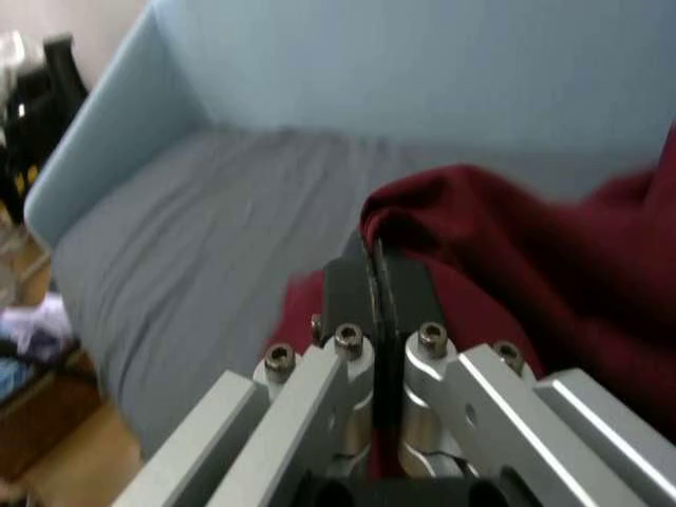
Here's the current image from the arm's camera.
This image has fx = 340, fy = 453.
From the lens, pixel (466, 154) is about 58.9 centimeters away.
